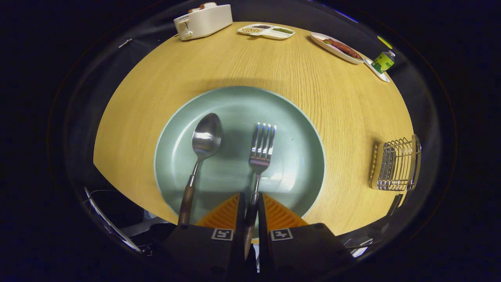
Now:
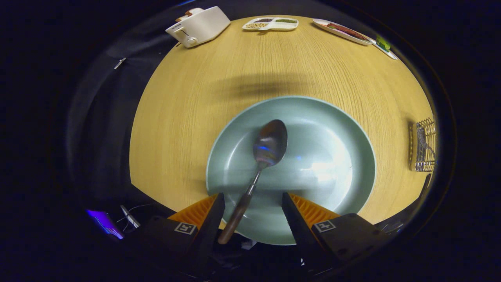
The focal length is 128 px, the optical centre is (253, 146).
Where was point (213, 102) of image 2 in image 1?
[180, 94]
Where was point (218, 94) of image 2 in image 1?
[187, 86]
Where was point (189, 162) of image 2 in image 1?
[144, 147]
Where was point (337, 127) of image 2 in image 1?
[287, 132]
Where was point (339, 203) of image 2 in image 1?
hidden
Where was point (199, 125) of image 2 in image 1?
[161, 112]
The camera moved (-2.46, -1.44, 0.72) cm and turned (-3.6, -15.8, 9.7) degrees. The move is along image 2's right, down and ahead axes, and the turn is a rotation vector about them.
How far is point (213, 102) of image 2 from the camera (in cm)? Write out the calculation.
Same point in image 1: (180, 94)
Lens distortion: too large to triangulate
Estimated depth ≈ 19.8 cm
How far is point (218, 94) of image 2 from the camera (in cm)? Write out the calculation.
Same point in image 1: (187, 86)
Lens distortion: too large to triangulate
Estimated depth ≈ 19.8 cm
